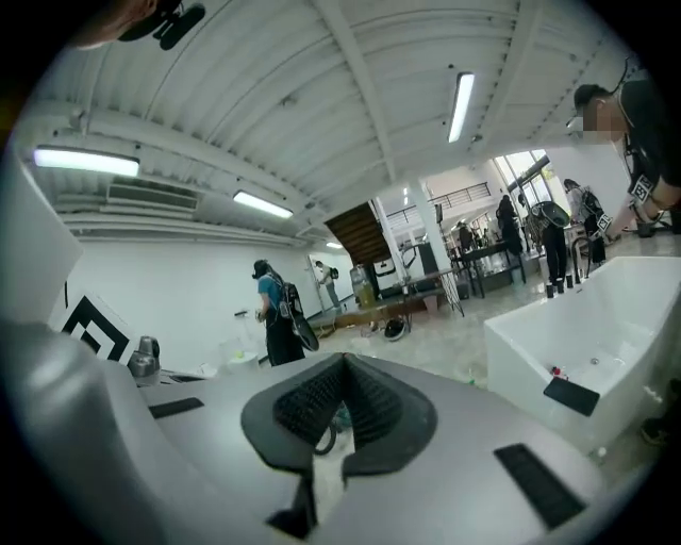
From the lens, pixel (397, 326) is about 2.46 m away.
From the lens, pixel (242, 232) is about 2.80 m away.
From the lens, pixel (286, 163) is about 2.02 m away.
